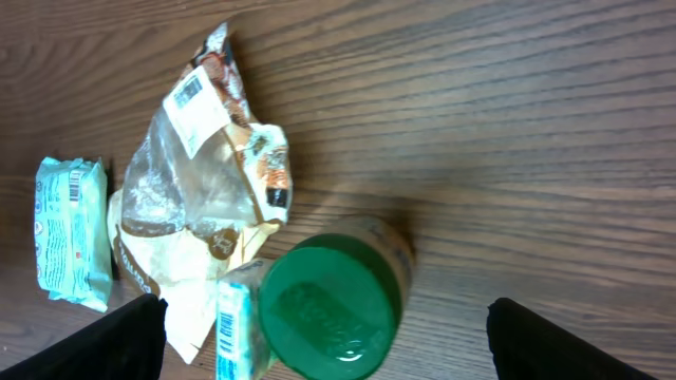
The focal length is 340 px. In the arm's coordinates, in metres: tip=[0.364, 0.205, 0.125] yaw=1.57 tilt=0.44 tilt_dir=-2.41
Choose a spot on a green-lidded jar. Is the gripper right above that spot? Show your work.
Green-lidded jar: at (334, 288)
Going straight down, the gripper lands at: (380, 247)
Error right in the picture: about -0.017 m
Error up in the picture: about -0.015 m
Picture right, in the arm's axes = (cos(yaw), sin(yaw)) = (cos(1.57), sin(1.57)) = (0.001, 1.000)
Picture up, in the arm's axes = (-sin(yaw), cos(yaw)) = (-1.000, 0.001)
Move = error right * picture right + error up * picture up = -0.017 * (0.001, 1.000) + (-0.015) * (-1.000, 0.001) = (0.015, -0.017) m
Goal = tip + move = (0.364, 0.205) + (0.015, -0.017) = (0.379, 0.188) m
Length of the move = sqrt(0.015^2 + (-0.017)^2) = 0.023 m
Lined up (within 0.02 m)? 0.023 >= 0.02, so no
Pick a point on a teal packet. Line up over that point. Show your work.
Teal packet: at (71, 233)
Going straight down, the gripper lands at: (380, 247)
Error right in the picture: about -0.274 m
Error up in the picture: about -0.025 m, ignoring height (the point only appears above the landing spot because of the viewpoint)
Picture right, in the arm's axes = (cos(yaw), sin(yaw)) = (cos(1.57), sin(1.57)) = (0.001, 1.000)
Picture up, in the arm's axes = (-sin(yaw), cos(yaw)) = (-1.000, 0.001)
Move = error right * picture right + error up * picture up = -0.274 * (0.001, 1.000) + (-0.025) * (-1.000, 0.001) = (0.025, -0.274) m
Goal = tip + move = (0.364, 0.205) + (0.025, -0.274) = (0.389, -0.069) m
Length of the move = sqrt(0.025^2 + (-0.274)^2) = 0.275 m
Lined up to begin with (within 0.02 m)? 0.275 >= 0.02, so no
